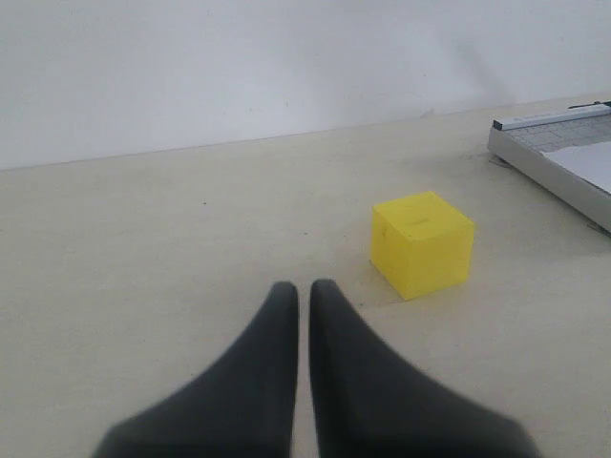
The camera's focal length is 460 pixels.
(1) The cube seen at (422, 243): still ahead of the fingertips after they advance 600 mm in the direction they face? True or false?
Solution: False.
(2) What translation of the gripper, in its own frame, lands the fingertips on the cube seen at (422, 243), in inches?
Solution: Right: 4.0 in, then down: 3.3 in, then forward: 8.8 in.
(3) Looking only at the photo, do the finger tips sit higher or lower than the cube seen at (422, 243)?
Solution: Lower.
